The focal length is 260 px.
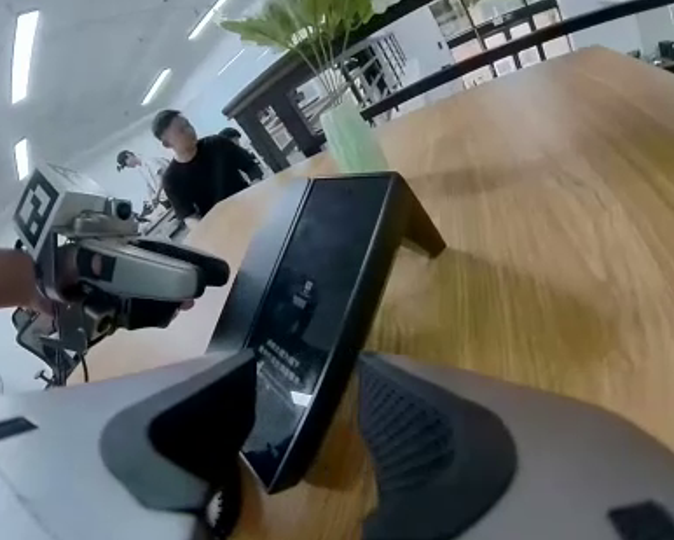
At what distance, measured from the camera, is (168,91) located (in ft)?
12.952

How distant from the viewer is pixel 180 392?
63 millimetres

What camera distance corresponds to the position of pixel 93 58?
7.407 ft

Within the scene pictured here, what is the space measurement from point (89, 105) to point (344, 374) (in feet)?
20.475

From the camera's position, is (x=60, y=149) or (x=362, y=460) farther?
(x=60, y=149)

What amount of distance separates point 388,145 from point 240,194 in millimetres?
580

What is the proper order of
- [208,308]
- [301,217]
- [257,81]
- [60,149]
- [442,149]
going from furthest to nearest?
[60,149]
[257,81]
[208,308]
[442,149]
[301,217]

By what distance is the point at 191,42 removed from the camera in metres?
3.327

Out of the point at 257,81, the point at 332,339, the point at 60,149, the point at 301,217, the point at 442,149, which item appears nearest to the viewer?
the point at 332,339

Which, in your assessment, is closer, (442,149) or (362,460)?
(362,460)

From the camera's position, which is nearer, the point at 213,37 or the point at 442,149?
the point at 442,149

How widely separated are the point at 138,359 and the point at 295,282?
0.390m

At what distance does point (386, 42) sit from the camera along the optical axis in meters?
3.803

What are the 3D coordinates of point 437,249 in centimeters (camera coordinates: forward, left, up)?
(21.1, -8.2, 1.5)

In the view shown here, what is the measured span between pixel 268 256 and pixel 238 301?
0.142 ft

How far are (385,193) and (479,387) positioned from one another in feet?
0.324

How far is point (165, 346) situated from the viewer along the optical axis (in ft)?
1.146

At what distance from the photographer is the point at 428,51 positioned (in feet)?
13.353

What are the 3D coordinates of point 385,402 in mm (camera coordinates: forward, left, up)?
(92, -17, -47)

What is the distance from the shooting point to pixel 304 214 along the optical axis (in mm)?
172

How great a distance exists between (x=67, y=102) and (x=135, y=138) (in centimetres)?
154.6

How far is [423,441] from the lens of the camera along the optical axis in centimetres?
7.4

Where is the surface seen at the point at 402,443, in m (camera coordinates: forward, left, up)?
(0.084, -0.023, -0.058)
